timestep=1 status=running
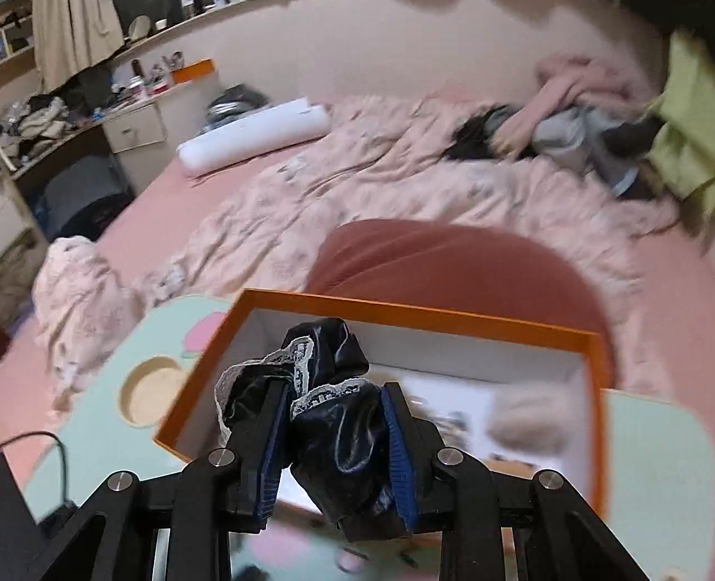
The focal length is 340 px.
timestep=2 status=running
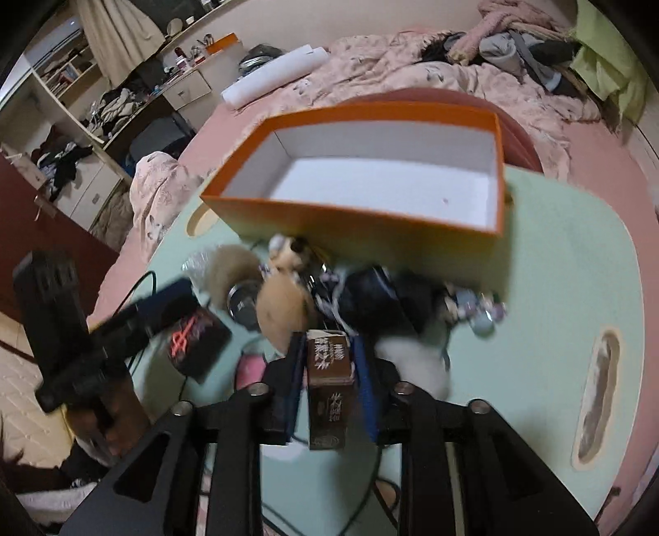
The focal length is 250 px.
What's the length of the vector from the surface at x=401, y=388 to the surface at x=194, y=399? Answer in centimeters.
18
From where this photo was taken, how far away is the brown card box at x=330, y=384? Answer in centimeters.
8
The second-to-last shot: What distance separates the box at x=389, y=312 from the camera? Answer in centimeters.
22
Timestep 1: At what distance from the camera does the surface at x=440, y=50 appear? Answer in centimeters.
89
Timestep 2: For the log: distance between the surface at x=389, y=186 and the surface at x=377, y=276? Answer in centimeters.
12
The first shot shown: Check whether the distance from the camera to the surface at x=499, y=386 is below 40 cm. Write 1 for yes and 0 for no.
1
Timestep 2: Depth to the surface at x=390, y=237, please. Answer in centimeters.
14
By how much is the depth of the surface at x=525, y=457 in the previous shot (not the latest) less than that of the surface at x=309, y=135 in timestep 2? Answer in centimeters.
5
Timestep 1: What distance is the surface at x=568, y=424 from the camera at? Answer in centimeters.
16
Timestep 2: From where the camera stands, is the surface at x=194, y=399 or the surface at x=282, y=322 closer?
surface at x=282, y=322
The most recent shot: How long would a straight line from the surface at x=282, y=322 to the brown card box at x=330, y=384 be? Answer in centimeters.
6
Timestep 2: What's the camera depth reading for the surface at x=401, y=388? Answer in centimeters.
7
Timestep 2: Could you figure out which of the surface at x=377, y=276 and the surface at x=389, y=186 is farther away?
surface at x=389, y=186
